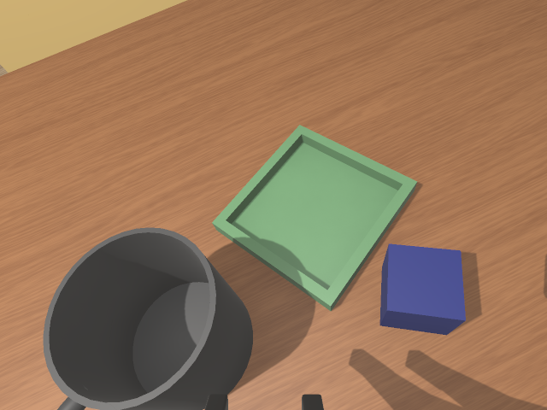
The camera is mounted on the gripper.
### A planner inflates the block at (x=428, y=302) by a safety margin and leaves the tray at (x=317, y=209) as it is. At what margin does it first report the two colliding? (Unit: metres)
0.011 metres.

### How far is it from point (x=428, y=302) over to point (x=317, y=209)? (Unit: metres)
0.111 metres.

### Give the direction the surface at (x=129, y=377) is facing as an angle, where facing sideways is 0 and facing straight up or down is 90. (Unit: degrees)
0°.

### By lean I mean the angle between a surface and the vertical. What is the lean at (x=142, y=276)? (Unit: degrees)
0°.

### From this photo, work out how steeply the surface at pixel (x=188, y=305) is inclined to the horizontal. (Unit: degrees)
0°.

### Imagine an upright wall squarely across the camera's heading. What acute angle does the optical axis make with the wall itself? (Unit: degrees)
31°.

